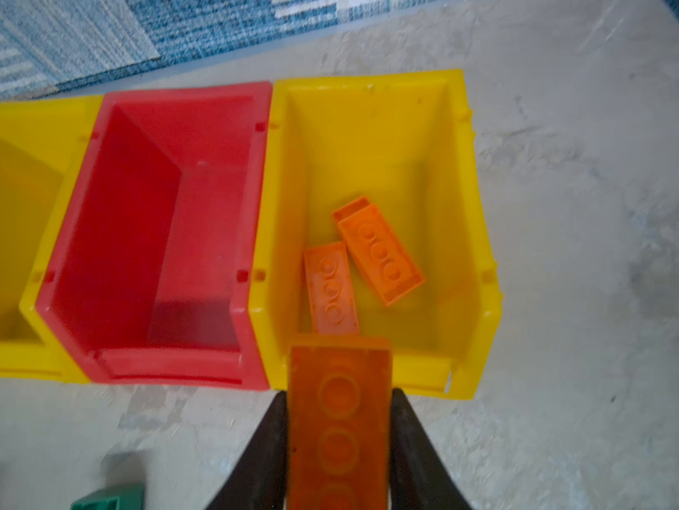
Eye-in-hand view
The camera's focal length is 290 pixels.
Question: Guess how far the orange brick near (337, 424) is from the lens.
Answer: 3.0 inches

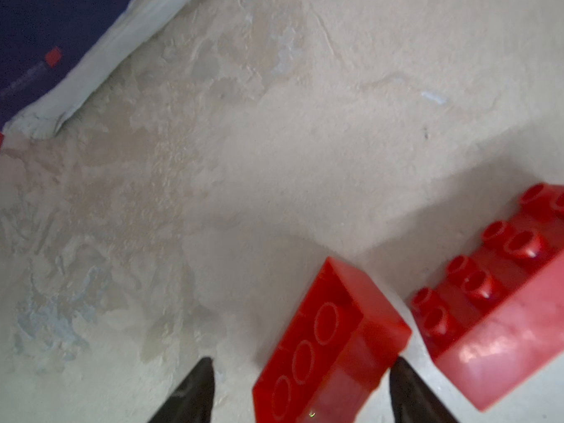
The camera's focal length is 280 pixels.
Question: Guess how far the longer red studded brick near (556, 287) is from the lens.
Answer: 2.7 inches

